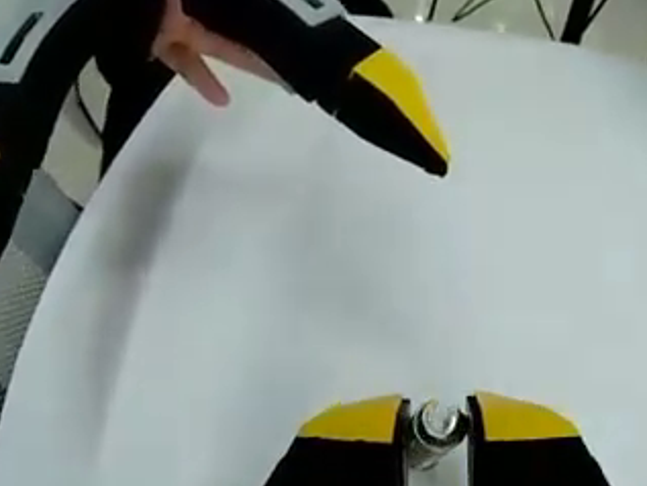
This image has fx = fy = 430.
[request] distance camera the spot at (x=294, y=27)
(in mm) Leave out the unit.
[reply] 141
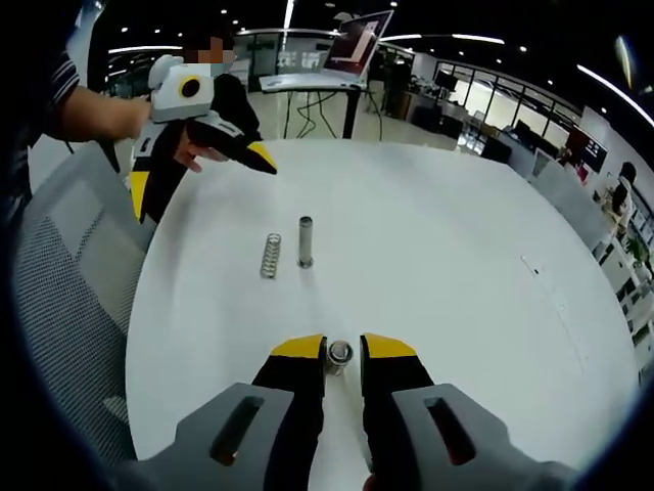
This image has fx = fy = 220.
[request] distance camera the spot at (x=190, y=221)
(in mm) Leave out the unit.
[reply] 254
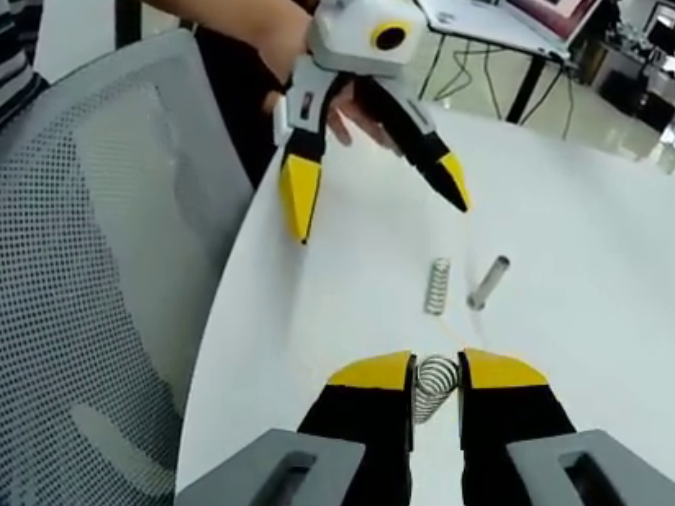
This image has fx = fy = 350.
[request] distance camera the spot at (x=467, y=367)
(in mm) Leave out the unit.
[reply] 94
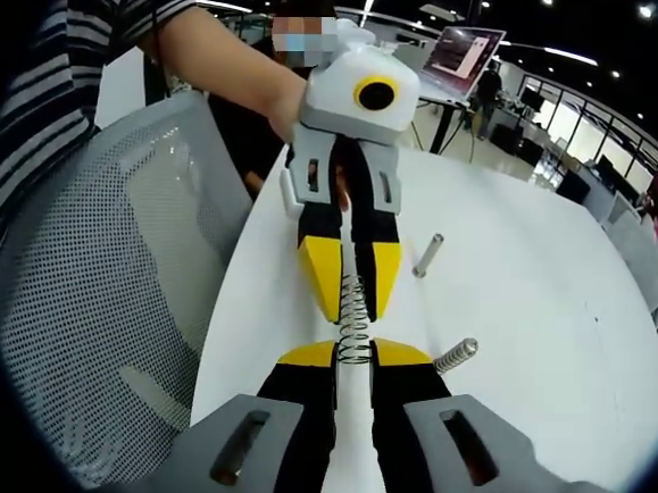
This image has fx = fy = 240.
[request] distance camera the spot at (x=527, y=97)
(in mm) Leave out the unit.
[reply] 2570
